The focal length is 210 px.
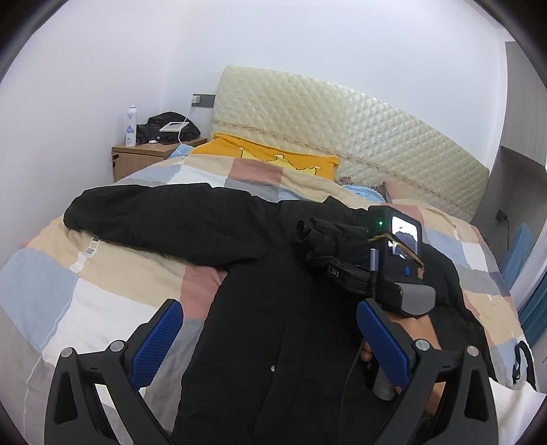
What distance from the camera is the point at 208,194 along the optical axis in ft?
1.313

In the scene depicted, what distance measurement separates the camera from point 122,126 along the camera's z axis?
831mm

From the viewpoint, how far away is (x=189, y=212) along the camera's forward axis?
0.365m

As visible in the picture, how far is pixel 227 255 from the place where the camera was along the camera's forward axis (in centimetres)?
33.2

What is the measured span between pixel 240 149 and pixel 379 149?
68.8 centimetres

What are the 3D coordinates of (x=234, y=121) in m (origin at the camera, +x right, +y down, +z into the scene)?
(-0.184, -0.610, 0.958)

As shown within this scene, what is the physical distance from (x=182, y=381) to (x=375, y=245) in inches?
9.35

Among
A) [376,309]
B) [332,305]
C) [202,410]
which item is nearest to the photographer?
[376,309]

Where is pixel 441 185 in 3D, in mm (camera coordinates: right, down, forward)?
(978, -309, 873)

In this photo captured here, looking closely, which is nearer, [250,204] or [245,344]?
[245,344]

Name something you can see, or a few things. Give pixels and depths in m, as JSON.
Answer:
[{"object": "yellow pillow", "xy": [274, 157], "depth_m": 0.820}, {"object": "wooden nightstand", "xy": [137, 157], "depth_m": 0.831}, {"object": "cream quilted headboard", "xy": [342, 120], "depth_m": 0.869}, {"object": "large black padded jacket", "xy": [260, 308], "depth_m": 0.257}, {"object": "white bottle", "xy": [131, 127], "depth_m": 0.767}, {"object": "pastel patchwork duvet", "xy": [113, 274], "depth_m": 0.269}]

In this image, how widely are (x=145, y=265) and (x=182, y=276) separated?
6.9 centimetres

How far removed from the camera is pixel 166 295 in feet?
0.898

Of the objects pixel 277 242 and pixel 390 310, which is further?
pixel 277 242

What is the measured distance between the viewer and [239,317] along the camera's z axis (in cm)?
23.5

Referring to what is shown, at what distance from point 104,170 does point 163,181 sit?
0.648 meters

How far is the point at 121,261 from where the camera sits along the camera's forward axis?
0.294 meters

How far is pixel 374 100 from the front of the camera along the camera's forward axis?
2.570 feet
